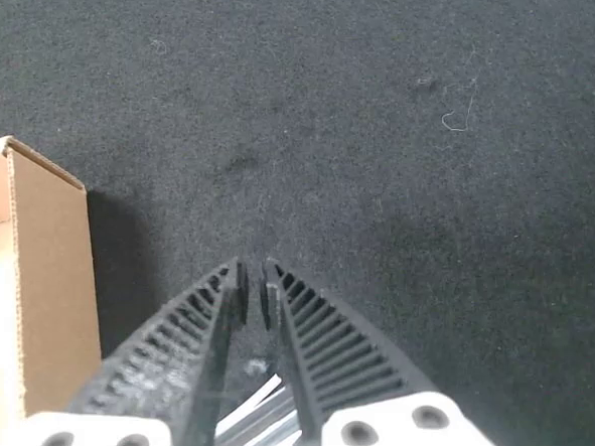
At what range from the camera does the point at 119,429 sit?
7.5cm

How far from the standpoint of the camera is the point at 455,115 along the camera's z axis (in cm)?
22.4

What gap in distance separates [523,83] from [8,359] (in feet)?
0.918

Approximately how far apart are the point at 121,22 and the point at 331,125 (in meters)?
0.154

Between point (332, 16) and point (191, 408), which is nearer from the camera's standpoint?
point (191, 408)

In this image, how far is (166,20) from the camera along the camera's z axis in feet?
0.903

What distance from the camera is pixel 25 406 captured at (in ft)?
0.472

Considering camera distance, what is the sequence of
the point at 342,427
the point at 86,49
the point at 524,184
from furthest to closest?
the point at 86,49, the point at 524,184, the point at 342,427

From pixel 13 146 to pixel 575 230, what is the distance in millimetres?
236

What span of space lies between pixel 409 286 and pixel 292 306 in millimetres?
106

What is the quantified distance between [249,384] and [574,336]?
13.4 centimetres

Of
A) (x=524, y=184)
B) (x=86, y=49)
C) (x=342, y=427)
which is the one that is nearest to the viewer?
(x=342, y=427)

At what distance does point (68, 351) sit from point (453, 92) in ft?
0.684

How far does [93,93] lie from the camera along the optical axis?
26.6cm

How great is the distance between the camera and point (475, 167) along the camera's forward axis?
0.215m

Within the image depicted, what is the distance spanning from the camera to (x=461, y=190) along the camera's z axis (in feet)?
0.698

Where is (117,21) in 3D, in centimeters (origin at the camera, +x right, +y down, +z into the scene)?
(-11.2, -12.5, 28.1)

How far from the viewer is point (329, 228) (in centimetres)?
21.9

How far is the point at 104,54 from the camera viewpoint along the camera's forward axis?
10.80 inches

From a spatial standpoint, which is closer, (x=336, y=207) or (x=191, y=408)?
(x=191, y=408)

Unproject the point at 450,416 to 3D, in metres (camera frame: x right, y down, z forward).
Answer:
(0.026, 0.033, 0.079)

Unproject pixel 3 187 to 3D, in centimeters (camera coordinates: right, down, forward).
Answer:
(-13.3, -1.6, 20.4)

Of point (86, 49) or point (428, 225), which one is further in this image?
point (86, 49)
